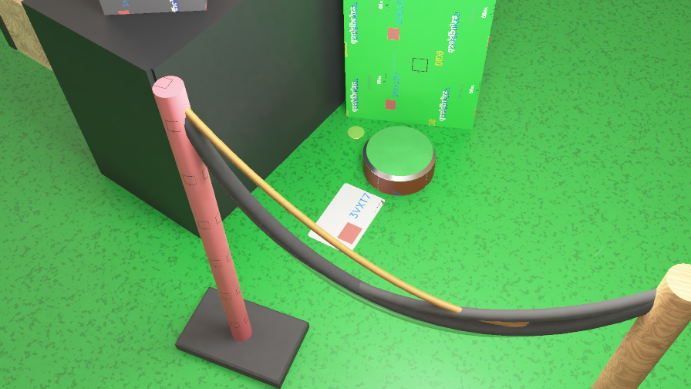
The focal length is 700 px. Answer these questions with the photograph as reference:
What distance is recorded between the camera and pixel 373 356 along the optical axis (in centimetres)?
68.5

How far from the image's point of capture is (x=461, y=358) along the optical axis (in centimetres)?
68.2

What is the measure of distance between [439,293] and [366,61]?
0.280m

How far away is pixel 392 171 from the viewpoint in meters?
0.784

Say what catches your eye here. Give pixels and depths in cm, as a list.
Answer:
- coin (355,132): 86.7 cm
- can (399,160): 79.4 cm
- card (348,215): 79.0 cm

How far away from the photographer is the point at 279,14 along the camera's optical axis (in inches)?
27.30

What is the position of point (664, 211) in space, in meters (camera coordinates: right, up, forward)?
(0.360, -0.020, 0.786)

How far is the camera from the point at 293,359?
679 millimetres

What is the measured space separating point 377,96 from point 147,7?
12.47 inches

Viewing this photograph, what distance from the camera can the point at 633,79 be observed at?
918mm

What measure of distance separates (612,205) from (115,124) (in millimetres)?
551

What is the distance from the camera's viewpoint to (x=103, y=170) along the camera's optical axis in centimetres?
82.2

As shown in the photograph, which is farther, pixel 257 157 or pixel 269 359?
pixel 257 157

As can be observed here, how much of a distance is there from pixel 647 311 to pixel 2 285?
64.0cm

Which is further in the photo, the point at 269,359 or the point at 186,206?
the point at 186,206

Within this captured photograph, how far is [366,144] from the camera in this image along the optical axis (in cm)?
81.1

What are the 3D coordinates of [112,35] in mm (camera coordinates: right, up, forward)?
(-204, 139, 609)

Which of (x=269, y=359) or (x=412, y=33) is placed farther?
(x=412, y=33)
